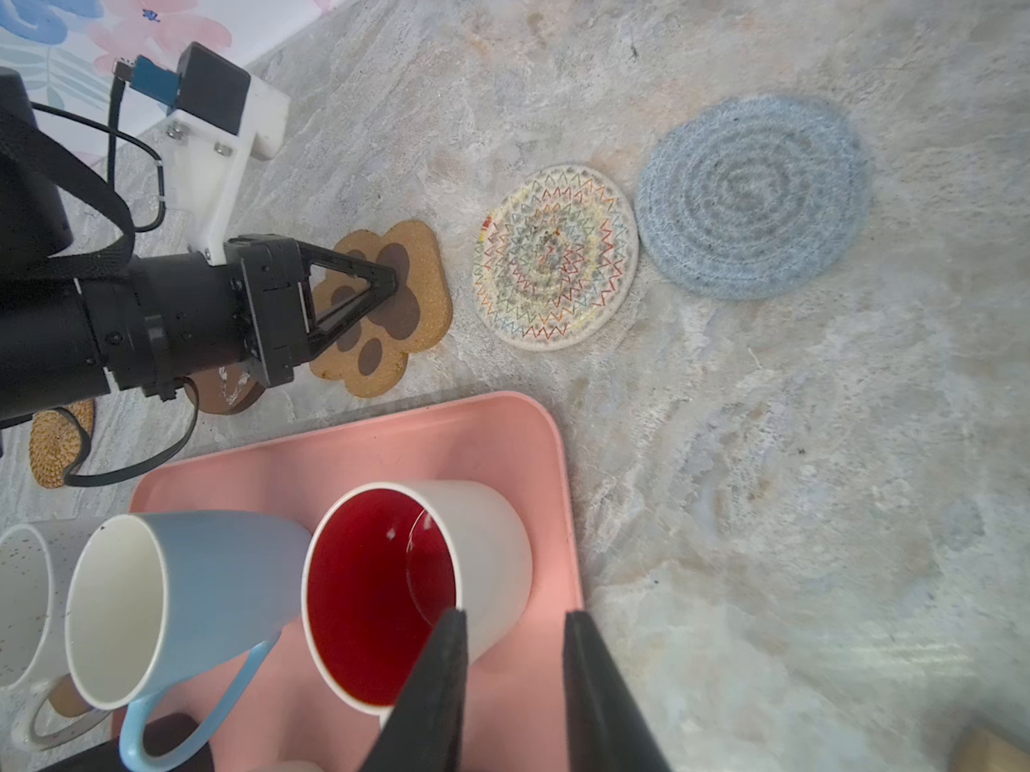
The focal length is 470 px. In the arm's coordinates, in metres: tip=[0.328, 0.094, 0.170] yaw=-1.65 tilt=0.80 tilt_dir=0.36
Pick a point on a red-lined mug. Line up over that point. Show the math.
Red-lined mug: pixel (421, 547)
Spot straight below the gripper: (648, 553)
Offset right in the image ≈ -0.127 m
Offset up in the image ≈ -0.002 m
Image right, in the arm's axes = (cos(yaw), sin(yaw)) = (cos(-1.65), sin(-1.65)) = (-0.079, -0.997)
Image up, in the arm's axes = (-sin(yaw), cos(yaw)) = (0.997, -0.079)
Move = offset right × image right + offset up × image up = -0.127 × (-0.079, -0.997) + (-0.002) × (0.997, -0.079) = (0.008, 0.127) m
New position = tip + move = (0.328, 0.094) + (0.008, 0.127) = (0.336, 0.221) m
Length of the move = √(0.008² + 0.127²) = 0.127 m
Lined up to begin with (within 0.02 m)? 0.127 ≥ 0.02, so no
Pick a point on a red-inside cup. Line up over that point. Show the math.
Red-inside cup: pixel (375, 588)
Spot straight below the gripper: (648, 553)
Offset right in the image ≈ -0.136 m
Offset up in the image ≈ -0.019 m
Image right, in the arm's axes = (cos(yaw), sin(yaw)) = (cos(-1.65), sin(-1.65)) = (-0.079, -0.997)
Image up, in the arm's axes = (-sin(yaw), cos(yaw)) = (0.997, -0.079)
Move = offset right × image right + offset up × image up = -0.136 × (-0.079, -0.997) + (-0.019) × (0.997, -0.079) = (-0.008, 0.137) m
New position = tip + move = (0.328, 0.094) + (-0.008, 0.137) = (0.320, 0.231) m
Length of the move = √((-0.008)² + 0.137²) = 0.137 m
Lined up to begin with (within 0.02 m)? 0.137 ≥ 0.02, so no
